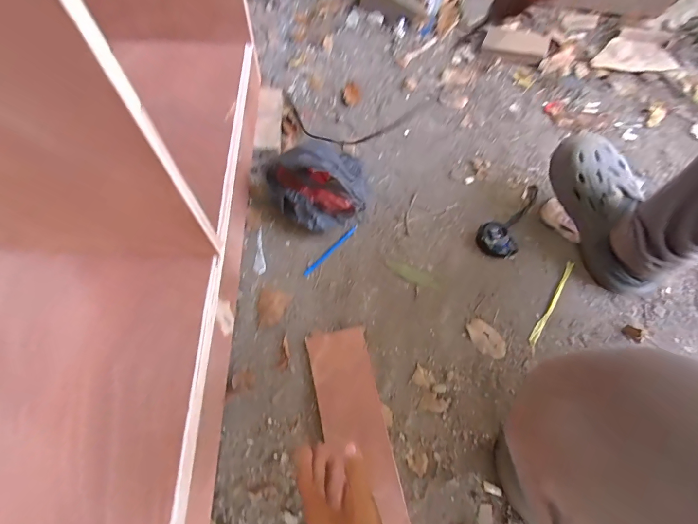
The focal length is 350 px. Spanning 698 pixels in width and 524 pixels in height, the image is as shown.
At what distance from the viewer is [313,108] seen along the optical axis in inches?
34.33

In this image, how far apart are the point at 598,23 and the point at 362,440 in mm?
1170

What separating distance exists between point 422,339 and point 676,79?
91.6cm

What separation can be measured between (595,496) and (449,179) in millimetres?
656

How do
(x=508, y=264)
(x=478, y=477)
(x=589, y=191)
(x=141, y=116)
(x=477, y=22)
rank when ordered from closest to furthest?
1. (x=141, y=116)
2. (x=478, y=477)
3. (x=589, y=191)
4. (x=508, y=264)
5. (x=477, y=22)

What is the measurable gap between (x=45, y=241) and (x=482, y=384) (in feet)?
2.265

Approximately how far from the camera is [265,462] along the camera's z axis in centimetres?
52.9

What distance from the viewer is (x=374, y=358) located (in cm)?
57.9

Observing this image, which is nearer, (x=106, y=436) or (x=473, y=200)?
(x=106, y=436)

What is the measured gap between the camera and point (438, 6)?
1.028m

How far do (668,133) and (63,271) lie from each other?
1201 mm

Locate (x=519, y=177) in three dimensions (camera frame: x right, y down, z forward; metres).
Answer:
(0.369, -0.182, 0.765)

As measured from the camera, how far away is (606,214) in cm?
57.5

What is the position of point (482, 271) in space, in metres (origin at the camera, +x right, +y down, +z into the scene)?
(0.251, 0.017, 0.666)

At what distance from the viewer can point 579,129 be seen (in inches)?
32.23

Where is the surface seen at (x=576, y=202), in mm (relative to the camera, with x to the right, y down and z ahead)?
(384, -100, 596)

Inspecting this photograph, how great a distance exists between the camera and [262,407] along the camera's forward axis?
0.560 m

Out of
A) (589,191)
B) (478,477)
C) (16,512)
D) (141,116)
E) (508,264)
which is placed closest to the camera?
(141,116)

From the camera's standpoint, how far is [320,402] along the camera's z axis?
542mm

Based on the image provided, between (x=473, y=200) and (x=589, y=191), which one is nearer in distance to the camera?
(x=589, y=191)

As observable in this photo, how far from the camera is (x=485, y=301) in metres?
0.628

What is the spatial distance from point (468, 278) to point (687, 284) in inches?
15.34
